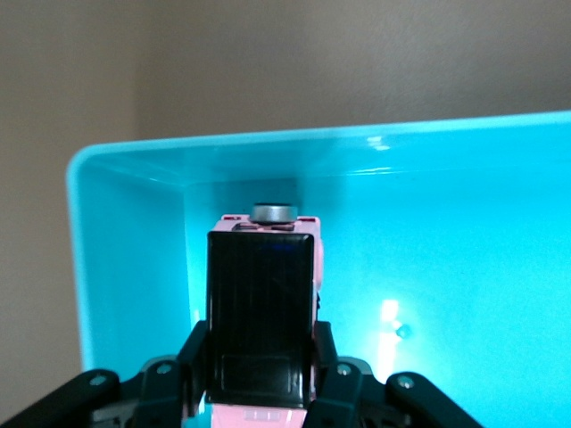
Input: Does point (x=303, y=148) sit beyond the 30 cm mark from the camera? Reply YES or NO.
Output: NO
Input: Does point (x=456, y=365) sit beyond the 10 cm mark from the camera? Reply YES or NO.
Output: YES
Input: Does point (x=338, y=201) sit beyond the 43 cm mark from the camera? Reply YES or NO.
Output: NO
Input: Does point (x=38, y=42) sit beyond the 11 cm mark from the camera? Reply YES or NO.
Output: YES
